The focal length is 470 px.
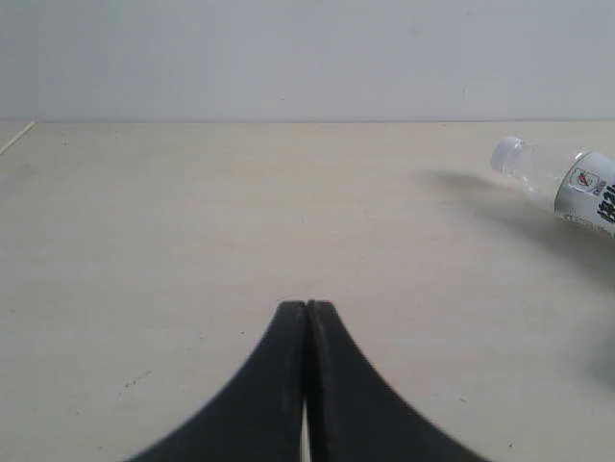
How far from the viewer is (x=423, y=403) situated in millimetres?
305

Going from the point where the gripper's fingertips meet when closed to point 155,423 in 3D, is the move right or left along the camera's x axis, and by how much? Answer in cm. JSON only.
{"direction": "left", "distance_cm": 9.5}

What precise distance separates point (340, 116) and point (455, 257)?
12.70 inches

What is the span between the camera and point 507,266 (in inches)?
16.39

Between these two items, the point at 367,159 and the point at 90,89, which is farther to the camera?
the point at 90,89

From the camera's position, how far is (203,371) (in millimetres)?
328

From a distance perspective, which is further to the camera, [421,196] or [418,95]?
[418,95]

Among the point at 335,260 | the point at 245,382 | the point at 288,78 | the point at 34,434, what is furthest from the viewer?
the point at 288,78

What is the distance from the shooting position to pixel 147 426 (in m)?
0.294

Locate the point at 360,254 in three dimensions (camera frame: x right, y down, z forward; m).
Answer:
(0.050, 0.041, 0.430)

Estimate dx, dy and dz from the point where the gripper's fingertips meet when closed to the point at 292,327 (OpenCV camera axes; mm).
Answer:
(-4, -7, -21)

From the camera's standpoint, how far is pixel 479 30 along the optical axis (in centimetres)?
61.3

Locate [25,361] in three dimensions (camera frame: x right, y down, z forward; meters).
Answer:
(-0.197, 0.106, 0.336)

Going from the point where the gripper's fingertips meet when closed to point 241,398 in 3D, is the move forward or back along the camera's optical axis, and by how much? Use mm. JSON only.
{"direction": "back", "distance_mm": 46}

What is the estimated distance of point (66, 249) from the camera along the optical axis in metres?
0.440

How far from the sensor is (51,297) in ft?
1.274

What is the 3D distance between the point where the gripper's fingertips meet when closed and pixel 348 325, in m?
0.248

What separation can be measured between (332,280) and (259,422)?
0.337m

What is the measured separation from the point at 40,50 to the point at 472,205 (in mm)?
583

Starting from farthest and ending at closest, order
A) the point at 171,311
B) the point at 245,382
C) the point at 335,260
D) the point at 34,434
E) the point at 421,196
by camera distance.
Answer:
1. the point at 421,196
2. the point at 335,260
3. the point at 171,311
4. the point at 34,434
5. the point at 245,382

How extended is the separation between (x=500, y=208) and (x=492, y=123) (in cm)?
22.6

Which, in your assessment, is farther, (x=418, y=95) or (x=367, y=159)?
(x=418, y=95)

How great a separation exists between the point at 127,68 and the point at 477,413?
1.928 feet

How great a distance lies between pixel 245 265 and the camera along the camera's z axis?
42.0 centimetres

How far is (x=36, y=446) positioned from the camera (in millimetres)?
284

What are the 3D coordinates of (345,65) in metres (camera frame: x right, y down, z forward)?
(0.054, -0.194, 0.640)

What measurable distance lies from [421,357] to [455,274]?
99mm
